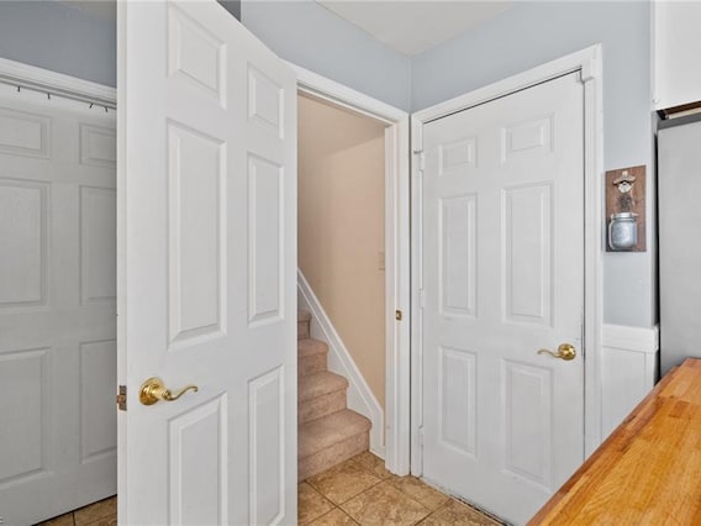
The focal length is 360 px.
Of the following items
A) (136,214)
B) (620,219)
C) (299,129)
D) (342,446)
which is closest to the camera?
(136,214)

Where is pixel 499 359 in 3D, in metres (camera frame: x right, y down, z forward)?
(0.73, 0.47, 1.75)

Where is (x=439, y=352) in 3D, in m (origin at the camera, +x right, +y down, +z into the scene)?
(0.50, 0.50, 2.00)

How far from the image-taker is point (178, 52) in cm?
102

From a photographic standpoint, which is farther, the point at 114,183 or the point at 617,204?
the point at 114,183

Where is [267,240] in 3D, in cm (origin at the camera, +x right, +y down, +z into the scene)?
(-31, -9, 136)

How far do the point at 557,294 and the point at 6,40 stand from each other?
265cm

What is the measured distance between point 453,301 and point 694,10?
4.76 feet

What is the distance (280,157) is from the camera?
4.70ft

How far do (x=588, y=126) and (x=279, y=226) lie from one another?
131 cm

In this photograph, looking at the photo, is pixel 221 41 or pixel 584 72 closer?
pixel 221 41

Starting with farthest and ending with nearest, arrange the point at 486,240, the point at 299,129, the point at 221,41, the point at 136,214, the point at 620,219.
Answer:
the point at 299,129 → the point at 486,240 → the point at 620,219 → the point at 221,41 → the point at 136,214

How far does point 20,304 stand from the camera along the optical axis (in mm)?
1714

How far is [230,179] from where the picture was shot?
3.90 feet

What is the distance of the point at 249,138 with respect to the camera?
4.19 ft

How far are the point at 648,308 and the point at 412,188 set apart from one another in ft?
4.00

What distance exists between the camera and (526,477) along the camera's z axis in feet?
5.45

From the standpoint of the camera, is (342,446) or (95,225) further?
(342,446)

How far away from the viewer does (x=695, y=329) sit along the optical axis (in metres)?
1.24

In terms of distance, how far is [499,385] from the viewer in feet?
5.75

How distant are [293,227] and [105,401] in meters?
1.45

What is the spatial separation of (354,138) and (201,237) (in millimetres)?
1725

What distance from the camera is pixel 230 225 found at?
1.19 meters
